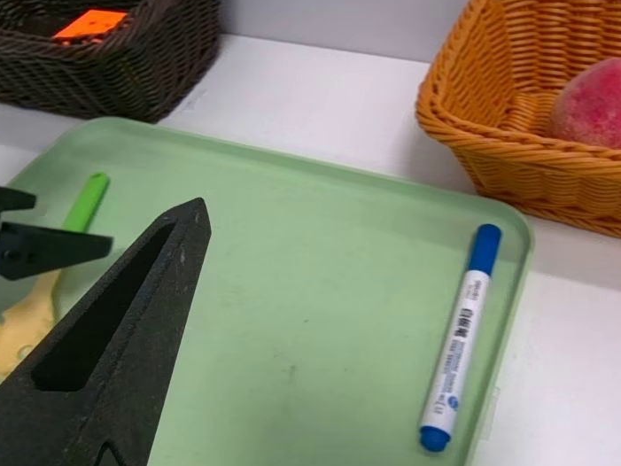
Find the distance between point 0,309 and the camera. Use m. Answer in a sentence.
The depth of point 0,309 is 0.390 m.
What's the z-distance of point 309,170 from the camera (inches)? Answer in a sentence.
Along the camera's viewing axis, point 309,170 is 16.9 in out.
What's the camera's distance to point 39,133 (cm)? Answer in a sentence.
In this image, the depth of point 39,133 is roughly 52.4 cm.
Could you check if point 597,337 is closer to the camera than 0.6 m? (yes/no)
yes
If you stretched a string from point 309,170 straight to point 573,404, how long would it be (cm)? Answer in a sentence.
The estimated distance from point 573,404 to point 309,170 is 24.0 cm.
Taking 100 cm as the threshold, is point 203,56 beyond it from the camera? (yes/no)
no
